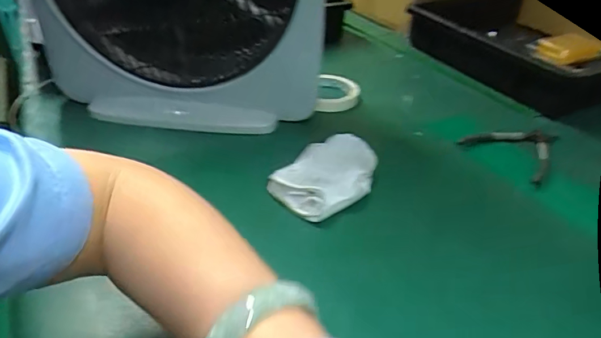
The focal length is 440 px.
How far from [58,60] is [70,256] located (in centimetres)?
43.9

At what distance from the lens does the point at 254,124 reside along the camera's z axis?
0.576 meters

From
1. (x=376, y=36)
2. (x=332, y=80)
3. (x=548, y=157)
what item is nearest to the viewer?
(x=548, y=157)

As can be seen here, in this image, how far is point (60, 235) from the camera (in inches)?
9.25

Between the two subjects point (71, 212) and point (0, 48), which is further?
point (0, 48)

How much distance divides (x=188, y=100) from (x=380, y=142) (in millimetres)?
262

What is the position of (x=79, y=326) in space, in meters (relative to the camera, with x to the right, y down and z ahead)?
(-0.171, 0.122, 0.343)

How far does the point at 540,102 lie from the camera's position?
721 millimetres

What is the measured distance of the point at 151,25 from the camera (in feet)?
1.901

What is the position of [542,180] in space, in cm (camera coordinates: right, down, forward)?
(28.1, 1.3, 51.4)

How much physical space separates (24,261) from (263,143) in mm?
381

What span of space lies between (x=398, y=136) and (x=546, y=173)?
18.3 centimetres

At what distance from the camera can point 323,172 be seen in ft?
1.602

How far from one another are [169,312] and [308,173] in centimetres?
27.1

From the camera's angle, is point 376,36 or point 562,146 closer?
point 562,146

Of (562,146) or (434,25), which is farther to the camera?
(434,25)

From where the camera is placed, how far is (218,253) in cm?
24.1

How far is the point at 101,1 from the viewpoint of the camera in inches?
22.72

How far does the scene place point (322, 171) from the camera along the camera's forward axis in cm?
49.0

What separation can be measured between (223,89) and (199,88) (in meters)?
0.031

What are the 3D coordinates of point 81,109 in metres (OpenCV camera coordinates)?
(-0.312, -0.085, 0.632)

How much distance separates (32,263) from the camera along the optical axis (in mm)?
230

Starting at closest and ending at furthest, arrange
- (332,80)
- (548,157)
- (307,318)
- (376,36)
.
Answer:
(307,318) < (548,157) < (332,80) < (376,36)
